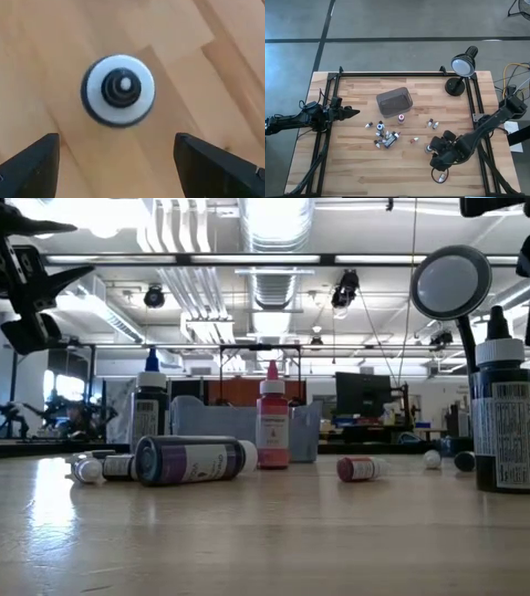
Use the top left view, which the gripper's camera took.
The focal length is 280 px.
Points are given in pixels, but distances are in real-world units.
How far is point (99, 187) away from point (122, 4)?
0.133 meters

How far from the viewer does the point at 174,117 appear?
208 millimetres

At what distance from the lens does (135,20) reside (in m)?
0.209

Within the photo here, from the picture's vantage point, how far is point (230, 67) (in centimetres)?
21.3

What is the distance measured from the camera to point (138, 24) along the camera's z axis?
209mm

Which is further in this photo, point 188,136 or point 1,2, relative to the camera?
point 1,2

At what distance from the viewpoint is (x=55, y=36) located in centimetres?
20.2

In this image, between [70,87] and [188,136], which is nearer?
[188,136]

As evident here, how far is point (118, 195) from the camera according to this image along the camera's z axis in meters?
0.200

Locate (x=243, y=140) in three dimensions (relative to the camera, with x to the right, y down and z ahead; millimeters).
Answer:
(78, 30, 211)

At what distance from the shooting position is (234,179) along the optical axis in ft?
0.250

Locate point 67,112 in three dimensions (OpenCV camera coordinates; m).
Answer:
(-0.047, 0.010, 0.200)

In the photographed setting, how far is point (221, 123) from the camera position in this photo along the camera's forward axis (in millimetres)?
210

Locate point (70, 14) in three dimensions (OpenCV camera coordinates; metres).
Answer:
(-0.045, -0.062, 0.204)

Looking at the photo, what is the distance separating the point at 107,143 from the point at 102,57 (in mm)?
62

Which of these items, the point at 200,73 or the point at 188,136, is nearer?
the point at 188,136

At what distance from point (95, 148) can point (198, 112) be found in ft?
0.257

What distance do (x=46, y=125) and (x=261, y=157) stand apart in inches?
6.05

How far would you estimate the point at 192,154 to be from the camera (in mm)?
98

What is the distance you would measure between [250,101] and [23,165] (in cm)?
18.0

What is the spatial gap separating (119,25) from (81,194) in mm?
124
